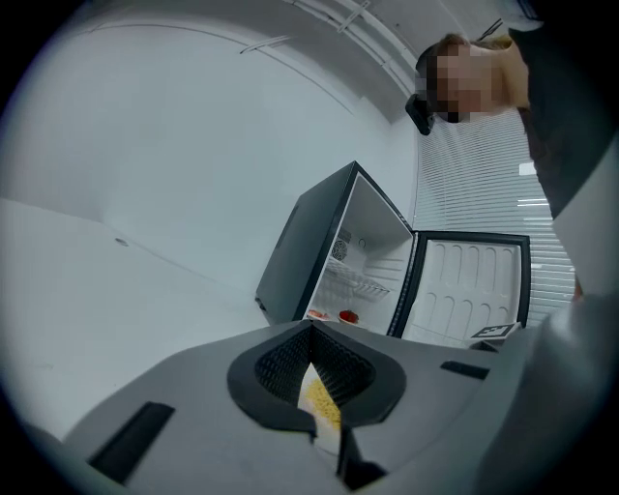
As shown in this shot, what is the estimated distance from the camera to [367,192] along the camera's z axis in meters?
0.41

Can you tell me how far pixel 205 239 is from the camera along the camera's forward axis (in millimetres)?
476

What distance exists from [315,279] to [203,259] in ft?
1.45

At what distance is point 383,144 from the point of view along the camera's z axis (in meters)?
1.01

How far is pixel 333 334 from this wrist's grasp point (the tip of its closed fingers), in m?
0.03

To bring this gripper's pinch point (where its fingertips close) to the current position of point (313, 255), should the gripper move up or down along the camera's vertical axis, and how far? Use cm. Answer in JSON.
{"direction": "up", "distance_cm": 3.9}

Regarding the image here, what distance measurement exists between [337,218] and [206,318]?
36.0cm

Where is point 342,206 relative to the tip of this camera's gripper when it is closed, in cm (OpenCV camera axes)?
(7.1, -15.4, 22.0)

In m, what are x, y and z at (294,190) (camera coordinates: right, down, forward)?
(-0.067, -0.265, 0.637)

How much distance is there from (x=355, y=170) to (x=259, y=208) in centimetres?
39.2

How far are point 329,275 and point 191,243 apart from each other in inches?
21.25

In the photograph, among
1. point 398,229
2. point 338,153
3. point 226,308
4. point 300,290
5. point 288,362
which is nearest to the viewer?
point 288,362

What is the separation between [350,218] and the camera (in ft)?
1.87

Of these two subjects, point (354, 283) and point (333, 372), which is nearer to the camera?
point (333, 372)

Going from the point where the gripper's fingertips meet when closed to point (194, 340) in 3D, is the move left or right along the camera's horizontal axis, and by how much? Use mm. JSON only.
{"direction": "left", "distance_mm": 191}

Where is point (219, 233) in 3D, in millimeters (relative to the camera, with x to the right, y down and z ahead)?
(-340, -59, 499)

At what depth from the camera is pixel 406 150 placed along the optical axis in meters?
0.86

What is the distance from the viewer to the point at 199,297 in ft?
1.05

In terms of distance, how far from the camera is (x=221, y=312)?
30.8 cm

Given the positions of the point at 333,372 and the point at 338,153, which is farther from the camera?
the point at 338,153

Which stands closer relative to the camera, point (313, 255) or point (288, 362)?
point (288, 362)

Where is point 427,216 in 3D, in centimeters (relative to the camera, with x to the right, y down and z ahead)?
(58.8, -16.5, 60.6)

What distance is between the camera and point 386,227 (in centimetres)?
53.3

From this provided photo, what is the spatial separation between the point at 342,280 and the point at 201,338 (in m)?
0.53

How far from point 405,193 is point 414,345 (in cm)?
94.7

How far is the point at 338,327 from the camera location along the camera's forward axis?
0.10 m

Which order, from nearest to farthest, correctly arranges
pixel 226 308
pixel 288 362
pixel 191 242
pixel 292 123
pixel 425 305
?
pixel 288 362
pixel 226 308
pixel 425 305
pixel 191 242
pixel 292 123
